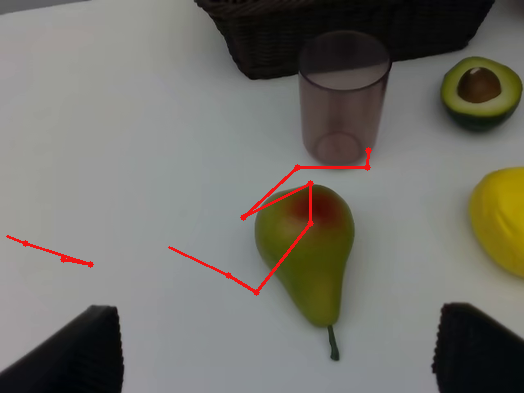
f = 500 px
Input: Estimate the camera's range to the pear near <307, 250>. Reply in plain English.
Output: Around 33 centimetres.
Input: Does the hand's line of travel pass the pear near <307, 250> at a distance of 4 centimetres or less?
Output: No.
